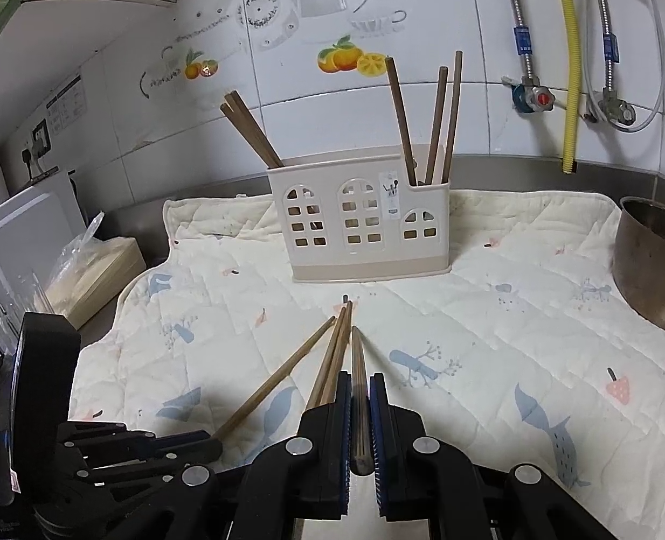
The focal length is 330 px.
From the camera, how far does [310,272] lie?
1.306ft

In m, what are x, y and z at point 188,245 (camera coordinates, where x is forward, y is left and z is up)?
(0.538, 0.250, 0.046)

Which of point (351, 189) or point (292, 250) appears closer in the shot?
point (351, 189)

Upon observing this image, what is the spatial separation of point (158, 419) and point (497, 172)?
19.80 inches

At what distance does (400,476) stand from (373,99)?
1.528ft

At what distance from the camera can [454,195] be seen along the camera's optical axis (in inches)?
16.99

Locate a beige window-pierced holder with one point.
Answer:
(362, 219)

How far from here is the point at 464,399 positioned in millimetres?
215

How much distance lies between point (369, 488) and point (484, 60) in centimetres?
50.3

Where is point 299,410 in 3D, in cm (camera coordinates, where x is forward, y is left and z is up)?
(23.4, 2.6, -10.6)

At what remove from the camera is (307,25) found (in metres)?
0.39

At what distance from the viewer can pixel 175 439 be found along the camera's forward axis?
0.618 ft

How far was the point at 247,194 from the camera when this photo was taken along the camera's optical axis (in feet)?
1.66

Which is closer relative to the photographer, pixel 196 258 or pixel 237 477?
pixel 237 477

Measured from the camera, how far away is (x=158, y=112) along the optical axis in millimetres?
492

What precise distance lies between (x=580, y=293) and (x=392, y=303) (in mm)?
214

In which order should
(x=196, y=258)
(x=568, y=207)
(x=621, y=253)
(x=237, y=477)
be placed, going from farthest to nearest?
(x=196, y=258)
(x=568, y=207)
(x=621, y=253)
(x=237, y=477)

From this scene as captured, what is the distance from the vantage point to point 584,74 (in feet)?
0.99
